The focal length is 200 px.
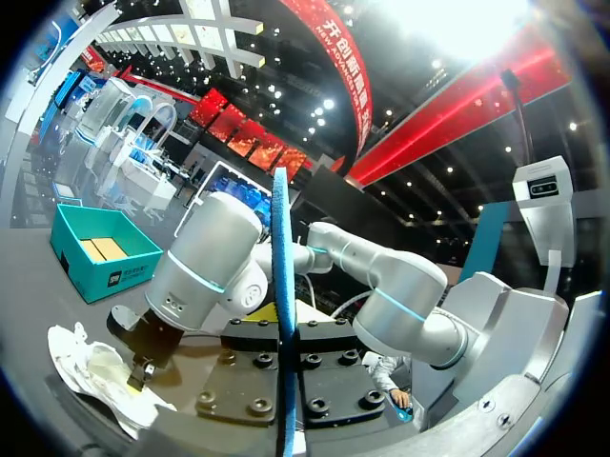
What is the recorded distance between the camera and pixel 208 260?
0.725 feet

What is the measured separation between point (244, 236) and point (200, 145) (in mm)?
6783

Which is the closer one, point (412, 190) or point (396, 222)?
point (396, 222)

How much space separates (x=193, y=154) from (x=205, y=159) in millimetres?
478

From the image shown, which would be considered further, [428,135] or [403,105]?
[403,105]

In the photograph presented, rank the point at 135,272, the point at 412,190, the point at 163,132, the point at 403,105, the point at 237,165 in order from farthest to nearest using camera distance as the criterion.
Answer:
1. the point at 237,165
2. the point at 412,190
3. the point at 163,132
4. the point at 403,105
5. the point at 135,272

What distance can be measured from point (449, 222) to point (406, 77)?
476.9 cm

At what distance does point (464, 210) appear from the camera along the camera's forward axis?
4.495m

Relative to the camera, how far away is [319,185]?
2308 mm

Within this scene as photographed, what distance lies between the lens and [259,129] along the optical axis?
19.528 ft

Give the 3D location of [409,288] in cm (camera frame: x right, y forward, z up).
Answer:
(18.2, 28.4, -9.8)

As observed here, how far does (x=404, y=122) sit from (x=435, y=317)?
4264 millimetres

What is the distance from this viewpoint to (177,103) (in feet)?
16.730

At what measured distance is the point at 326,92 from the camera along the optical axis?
4.026m

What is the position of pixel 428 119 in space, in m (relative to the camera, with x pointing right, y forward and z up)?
(2.307, 2.643, 1.925)

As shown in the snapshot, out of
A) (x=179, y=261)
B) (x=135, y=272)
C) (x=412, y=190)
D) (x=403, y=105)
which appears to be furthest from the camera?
(x=412, y=190)

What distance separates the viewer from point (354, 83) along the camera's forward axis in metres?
3.067

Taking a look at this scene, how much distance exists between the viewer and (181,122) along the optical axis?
17.198ft

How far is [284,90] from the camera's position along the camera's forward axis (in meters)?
4.623

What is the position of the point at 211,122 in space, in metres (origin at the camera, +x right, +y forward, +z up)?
(-2.855, 5.522, 3.463)

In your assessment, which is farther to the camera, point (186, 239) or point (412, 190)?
point (412, 190)

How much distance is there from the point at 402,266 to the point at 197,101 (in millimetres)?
7581

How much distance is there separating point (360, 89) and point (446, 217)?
476.4 centimetres
